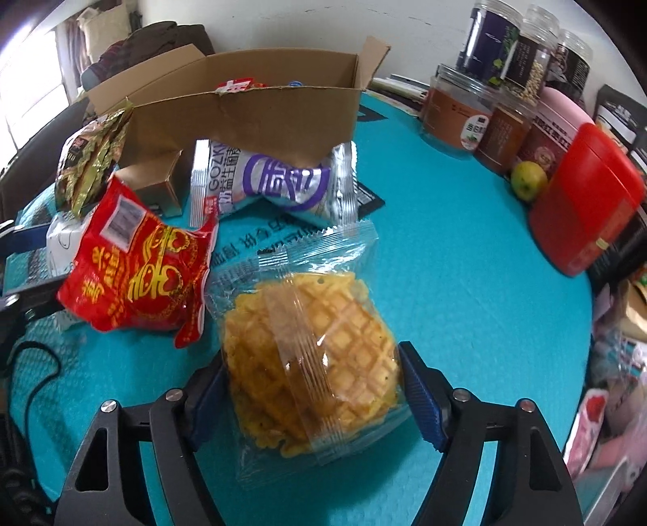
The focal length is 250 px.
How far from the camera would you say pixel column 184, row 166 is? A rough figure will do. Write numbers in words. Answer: Sixteen centimetres
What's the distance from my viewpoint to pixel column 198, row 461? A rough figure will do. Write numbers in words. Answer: Nine centimetres
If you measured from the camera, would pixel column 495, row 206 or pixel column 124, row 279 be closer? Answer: Pixel column 124, row 279
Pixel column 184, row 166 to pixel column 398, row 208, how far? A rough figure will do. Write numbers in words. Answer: Eighteen centimetres
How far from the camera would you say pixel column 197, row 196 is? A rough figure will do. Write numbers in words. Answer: Sixteen centimetres
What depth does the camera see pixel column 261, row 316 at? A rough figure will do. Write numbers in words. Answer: Ten centimetres
